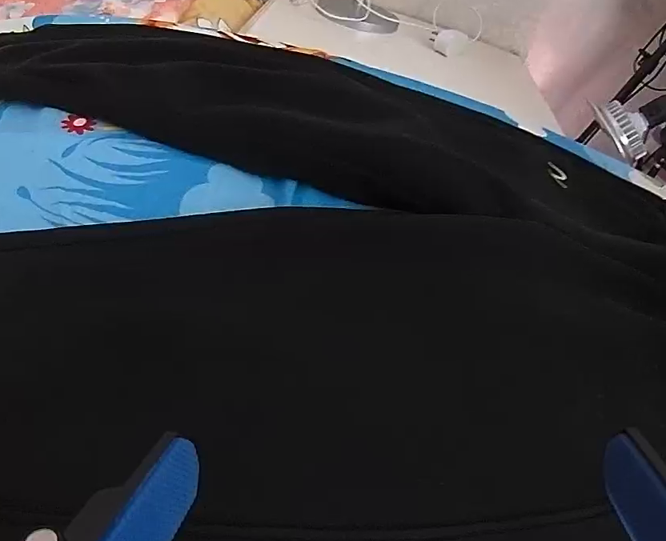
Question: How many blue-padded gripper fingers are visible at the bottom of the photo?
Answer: Two fingers

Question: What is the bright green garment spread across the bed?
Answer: The garment is black, not bright green, and it looks like a pair of trousers or similar clothing.

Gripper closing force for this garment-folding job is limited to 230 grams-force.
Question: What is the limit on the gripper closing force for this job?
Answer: The gripper closing force is limited to 230 grams-force.

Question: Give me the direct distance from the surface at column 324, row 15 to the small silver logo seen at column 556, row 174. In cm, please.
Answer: 50.5 cm

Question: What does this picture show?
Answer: A black garment lies spread over a blue patterned sheet, with two gripper fingers in front and a white surface with a cable behind.

